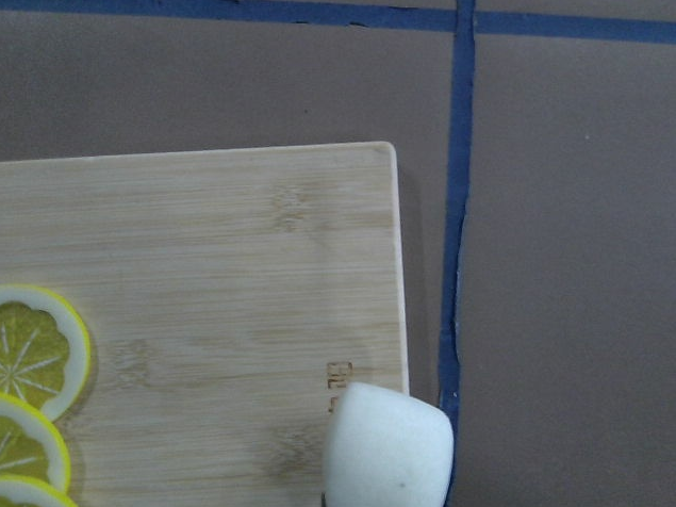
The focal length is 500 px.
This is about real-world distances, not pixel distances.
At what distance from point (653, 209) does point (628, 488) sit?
4.61 inches

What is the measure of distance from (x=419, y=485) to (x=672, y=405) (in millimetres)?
132

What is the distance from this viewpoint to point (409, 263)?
0.208m

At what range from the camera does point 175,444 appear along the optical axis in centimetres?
19.0

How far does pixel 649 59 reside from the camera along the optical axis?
0.215 meters

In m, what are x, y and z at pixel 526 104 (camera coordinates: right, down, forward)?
(0.081, -0.064, 0.213)

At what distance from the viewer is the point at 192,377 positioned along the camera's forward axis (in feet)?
0.629

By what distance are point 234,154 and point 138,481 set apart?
132 mm

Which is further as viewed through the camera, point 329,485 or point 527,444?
point 527,444

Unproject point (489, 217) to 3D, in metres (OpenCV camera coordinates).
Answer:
(0.064, -0.015, 0.210)

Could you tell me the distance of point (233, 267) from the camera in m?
0.195

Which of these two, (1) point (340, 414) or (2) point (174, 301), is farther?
(2) point (174, 301)

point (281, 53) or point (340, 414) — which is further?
point (281, 53)

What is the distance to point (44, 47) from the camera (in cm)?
21.2

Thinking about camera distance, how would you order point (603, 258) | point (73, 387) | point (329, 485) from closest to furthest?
point (329, 485) < point (73, 387) < point (603, 258)

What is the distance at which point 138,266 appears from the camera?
195 mm

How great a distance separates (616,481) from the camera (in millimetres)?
203

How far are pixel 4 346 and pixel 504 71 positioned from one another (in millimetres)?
231

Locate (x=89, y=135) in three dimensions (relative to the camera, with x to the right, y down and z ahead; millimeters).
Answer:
(-105, -50, 210)

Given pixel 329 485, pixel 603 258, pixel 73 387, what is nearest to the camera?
pixel 329 485

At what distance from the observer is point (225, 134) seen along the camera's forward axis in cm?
21.1

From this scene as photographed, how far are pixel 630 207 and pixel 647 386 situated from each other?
75 mm

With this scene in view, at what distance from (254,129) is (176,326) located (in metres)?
0.088
